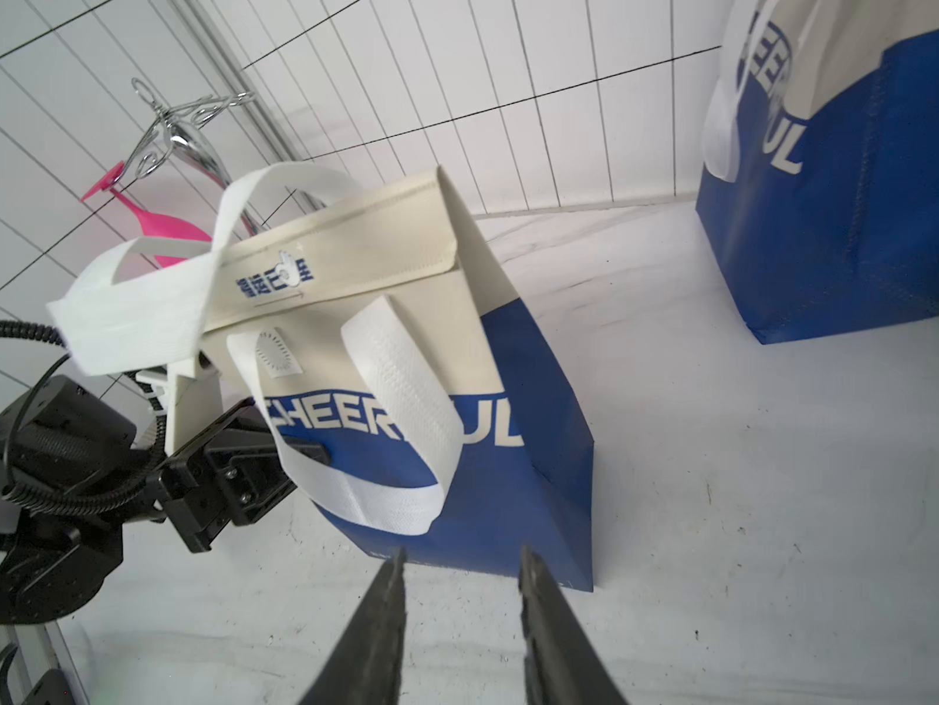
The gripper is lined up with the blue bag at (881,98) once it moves twenty-one centimetres to the right and eleven centimetres up.
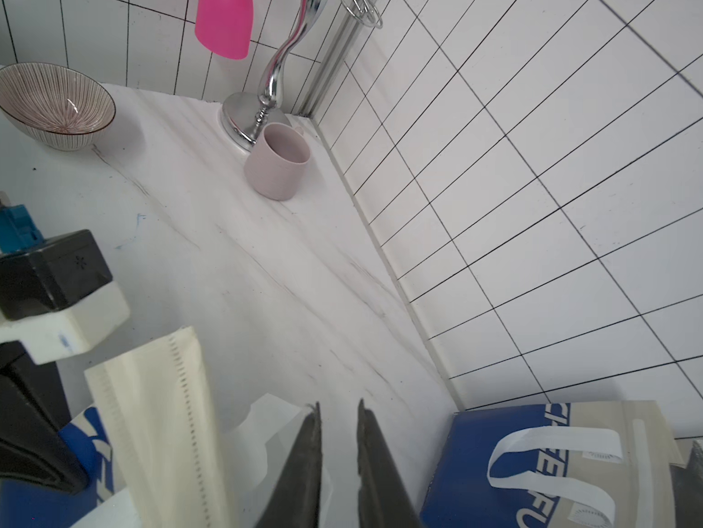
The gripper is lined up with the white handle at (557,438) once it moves twenty-five centimetres to the right and twenty-five centimetres down.
